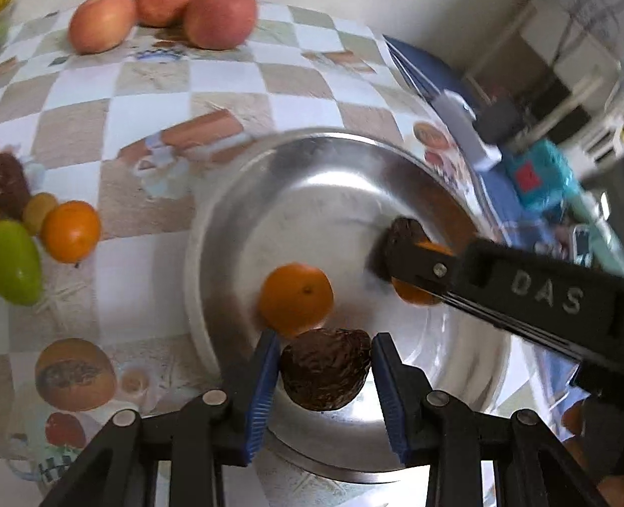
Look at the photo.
distance camera to the spot at pixel (323, 34) (inches): 13.3
depth excess of the spot at pixel (305, 3) over the spot at pixel (394, 434) (inches): 11.1
the spot at pixel (298, 315) depth (inches): 5.9
the spot at pixel (109, 196) depth estimate (inches): 6.4
closer: the spot at pixel (423, 250) or the spot at pixel (320, 366): spot at pixel (320, 366)
estimated 3D distance, the spot at pixel (305, 3) to the spot at pixel (423, 250) (inches): 17.4
distance the spot at pixel (323, 34) to the spot at pixel (298, 315) (inches): 14.8
